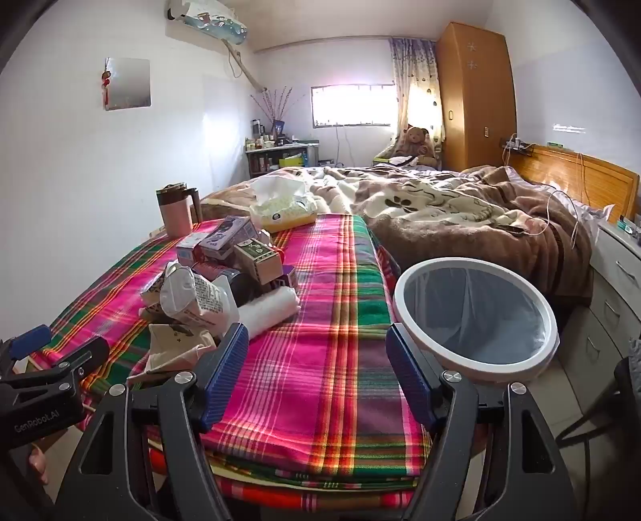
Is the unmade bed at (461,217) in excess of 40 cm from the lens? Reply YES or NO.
YES
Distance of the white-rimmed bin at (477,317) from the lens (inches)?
13.8 in
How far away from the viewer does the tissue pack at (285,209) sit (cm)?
50.2 cm
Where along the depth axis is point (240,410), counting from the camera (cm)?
16.7 cm
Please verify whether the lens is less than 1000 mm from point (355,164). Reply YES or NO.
NO
